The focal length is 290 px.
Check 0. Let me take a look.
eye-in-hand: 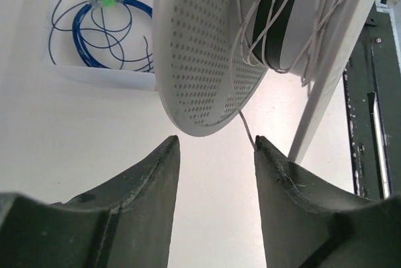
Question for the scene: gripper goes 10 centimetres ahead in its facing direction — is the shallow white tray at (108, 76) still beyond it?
yes

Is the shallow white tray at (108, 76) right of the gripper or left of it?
left

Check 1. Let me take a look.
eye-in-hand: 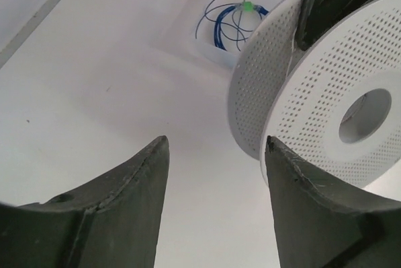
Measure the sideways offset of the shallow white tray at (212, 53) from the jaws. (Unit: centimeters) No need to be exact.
left 1

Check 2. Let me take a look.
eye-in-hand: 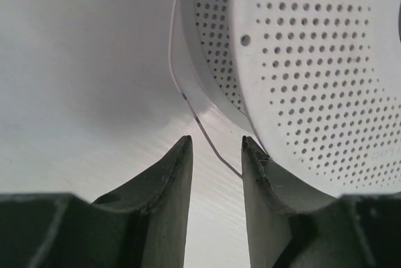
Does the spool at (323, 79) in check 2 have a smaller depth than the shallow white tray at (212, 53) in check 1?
yes

